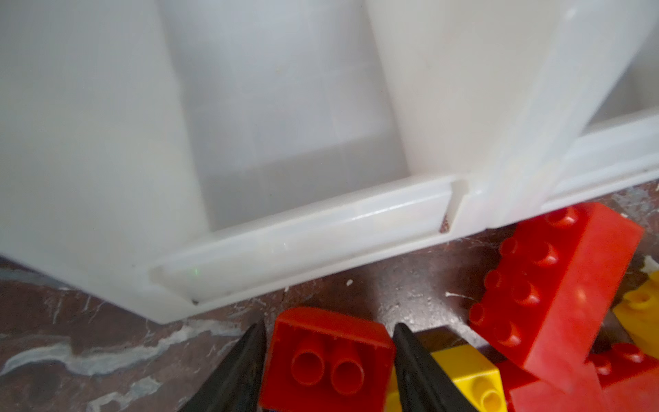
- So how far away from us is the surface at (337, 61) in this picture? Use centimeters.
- 11.3 centimeters.
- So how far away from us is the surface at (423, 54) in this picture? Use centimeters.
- 7.8 centimeters.
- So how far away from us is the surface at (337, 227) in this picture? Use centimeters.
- 7.1 centimeters.
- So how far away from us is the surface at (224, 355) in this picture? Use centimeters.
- 11.2 centimeters.
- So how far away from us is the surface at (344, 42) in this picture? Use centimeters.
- 11.3 centimeters.
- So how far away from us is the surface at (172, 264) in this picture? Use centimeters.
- 6.8 centimeters.
